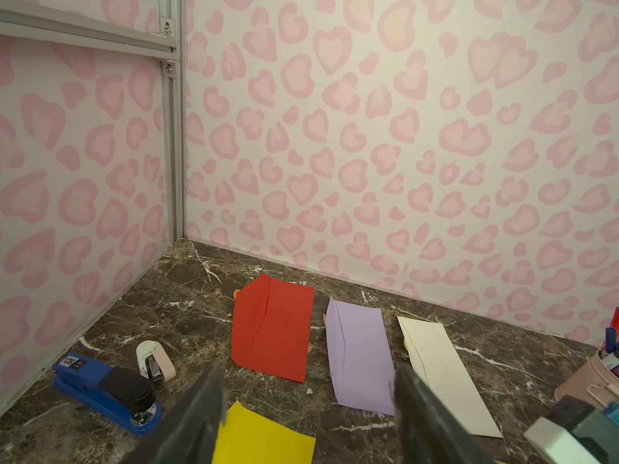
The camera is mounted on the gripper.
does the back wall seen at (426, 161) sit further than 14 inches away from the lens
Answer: Yes.
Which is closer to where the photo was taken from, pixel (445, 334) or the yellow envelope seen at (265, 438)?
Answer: The yellow envelope seen at (265, 438) is nearer the lens.
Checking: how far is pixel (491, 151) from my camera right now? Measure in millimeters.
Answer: Pixel (491, 151) sits about 534 millimeters away.
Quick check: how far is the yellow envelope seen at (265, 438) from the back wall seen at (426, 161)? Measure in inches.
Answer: Around 21.5 inches, point to point.
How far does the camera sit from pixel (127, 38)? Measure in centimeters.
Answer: The depth is 38.2 centimeters.
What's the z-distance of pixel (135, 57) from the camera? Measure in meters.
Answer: Estimated at 0.439 meters.
